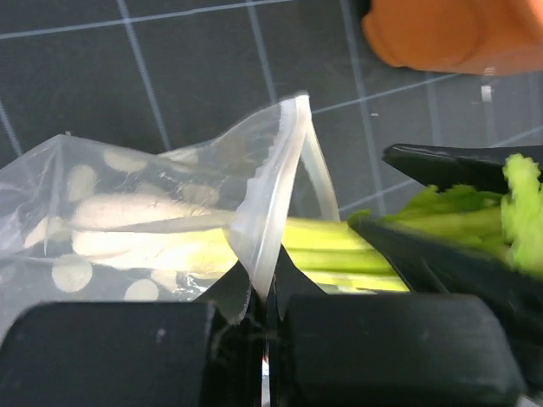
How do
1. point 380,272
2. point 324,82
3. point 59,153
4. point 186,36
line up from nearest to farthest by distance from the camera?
point 380,272 → point 59,153 → point 186,36 → point 324,82

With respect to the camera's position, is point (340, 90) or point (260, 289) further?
point (340, 90)

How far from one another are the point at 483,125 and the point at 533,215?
36.4cm

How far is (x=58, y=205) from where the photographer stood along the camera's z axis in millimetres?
252

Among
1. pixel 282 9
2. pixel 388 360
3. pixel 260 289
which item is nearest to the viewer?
pixel 388 360

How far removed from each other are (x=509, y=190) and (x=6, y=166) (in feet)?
1.048

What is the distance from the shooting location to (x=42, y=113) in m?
0.250

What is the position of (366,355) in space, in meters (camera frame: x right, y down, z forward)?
(0.009, 0.014, 0.031)

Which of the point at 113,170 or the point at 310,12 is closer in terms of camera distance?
the point at 113,170

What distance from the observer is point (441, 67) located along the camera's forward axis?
0.333 m

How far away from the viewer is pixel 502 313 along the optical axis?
130mm

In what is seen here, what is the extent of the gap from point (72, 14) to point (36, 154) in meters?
0.107

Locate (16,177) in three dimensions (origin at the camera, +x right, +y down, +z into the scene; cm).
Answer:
(-18.6, -1.9, 24.7)

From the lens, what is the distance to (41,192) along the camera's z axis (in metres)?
0.251

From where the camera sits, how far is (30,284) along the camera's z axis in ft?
0.796

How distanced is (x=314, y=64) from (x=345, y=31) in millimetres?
51

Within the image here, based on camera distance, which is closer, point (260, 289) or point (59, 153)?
point (260, 289)

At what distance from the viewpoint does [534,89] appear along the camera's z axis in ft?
1.596

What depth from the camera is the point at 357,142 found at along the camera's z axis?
37.0 cm

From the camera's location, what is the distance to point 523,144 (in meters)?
0.492

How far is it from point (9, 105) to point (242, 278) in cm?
24.7

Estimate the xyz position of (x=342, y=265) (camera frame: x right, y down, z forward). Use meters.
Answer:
(0.037, 0.032, 0.178)

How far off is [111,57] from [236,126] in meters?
0.113
